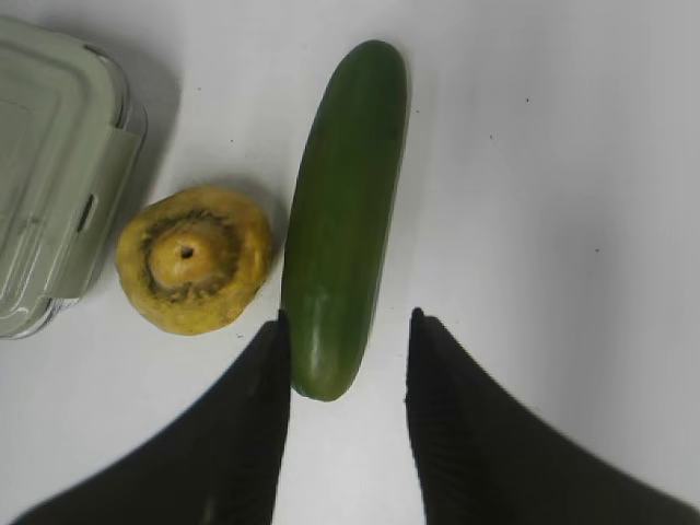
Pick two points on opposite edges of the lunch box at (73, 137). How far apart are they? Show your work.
Real size ≈ 12.5 cm
Opposite edges: (73, 37), (73, 300)
Apparent size = 300 - 37 = 263 px
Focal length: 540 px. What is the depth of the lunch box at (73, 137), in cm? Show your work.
Depth = focal length × real size / apparent size = 540 × 12.5 / 263 = 25.7 cm
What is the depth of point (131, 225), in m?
0.25
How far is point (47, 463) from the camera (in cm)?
30.7
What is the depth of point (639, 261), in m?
0.27
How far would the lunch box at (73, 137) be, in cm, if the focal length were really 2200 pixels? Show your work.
Depth = focal length × real size / apparent size = 2200 × 12.5 / 263 = 104.6 cm
